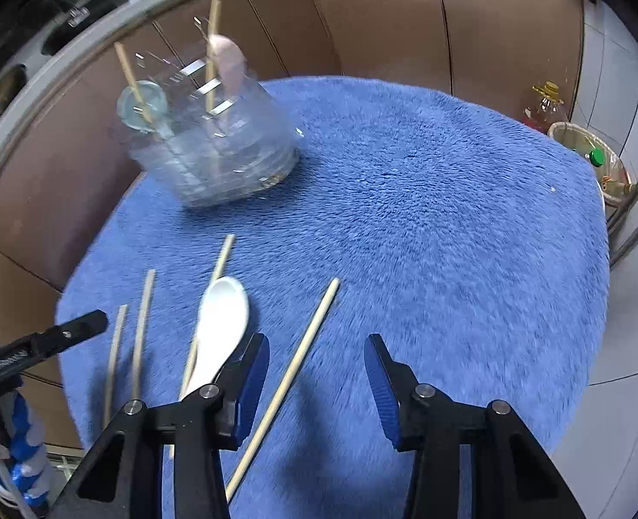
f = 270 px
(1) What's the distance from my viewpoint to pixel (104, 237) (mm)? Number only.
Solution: 331
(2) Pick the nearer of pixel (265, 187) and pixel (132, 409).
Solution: pixel (132, 409)
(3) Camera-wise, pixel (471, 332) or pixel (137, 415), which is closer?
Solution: pixel (137, 415)
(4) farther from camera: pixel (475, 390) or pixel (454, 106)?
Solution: pixel (454, 106)
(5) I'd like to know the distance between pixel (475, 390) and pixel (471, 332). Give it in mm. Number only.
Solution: 34
